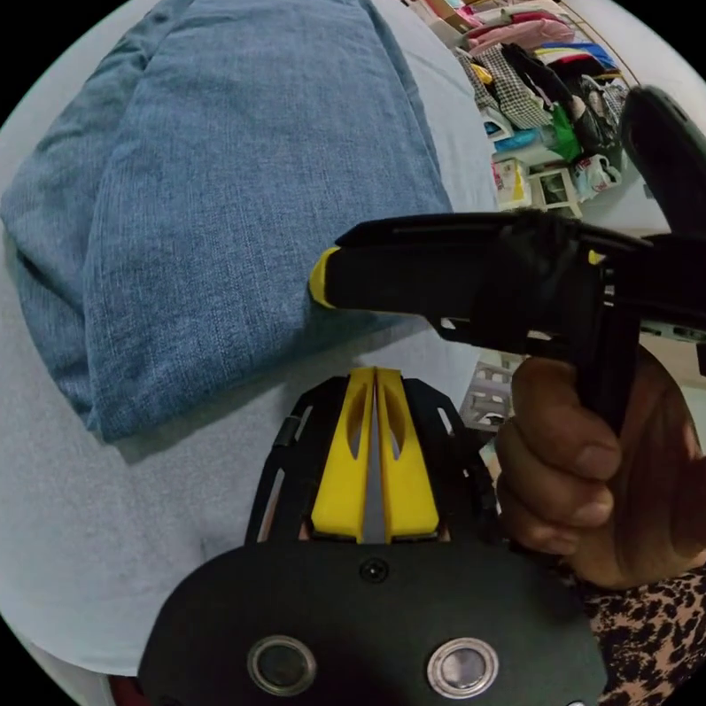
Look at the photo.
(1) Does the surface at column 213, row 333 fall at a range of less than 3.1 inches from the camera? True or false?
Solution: False.
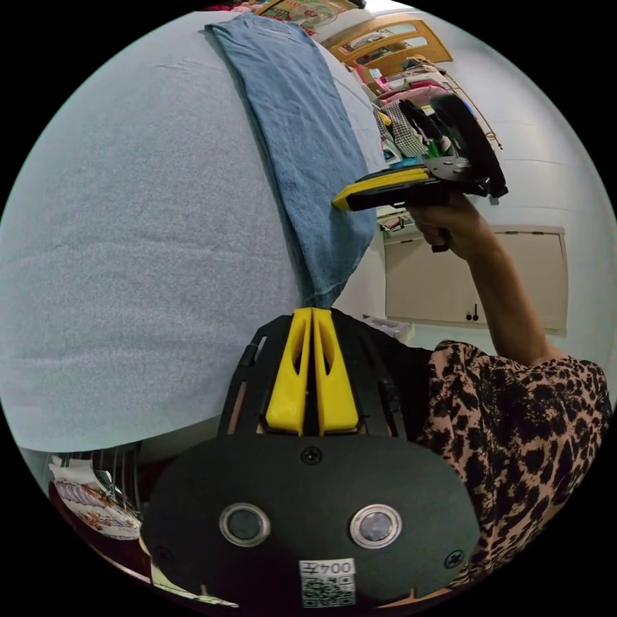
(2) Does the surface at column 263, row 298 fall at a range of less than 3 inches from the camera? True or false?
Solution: False.
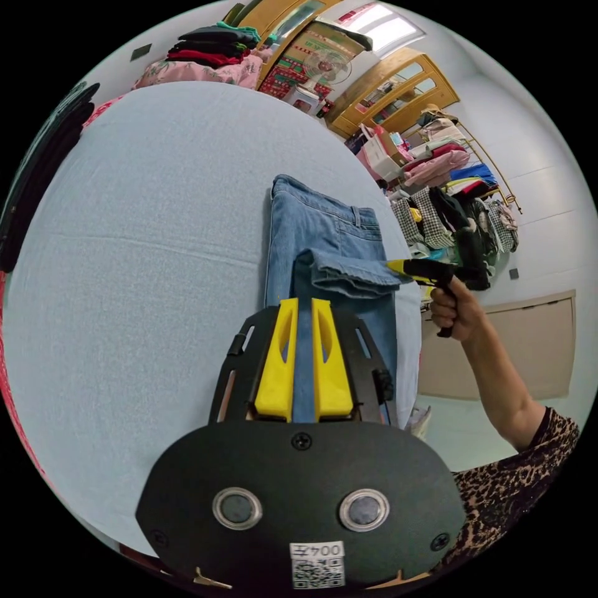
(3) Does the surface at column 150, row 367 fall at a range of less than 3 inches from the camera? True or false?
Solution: False.
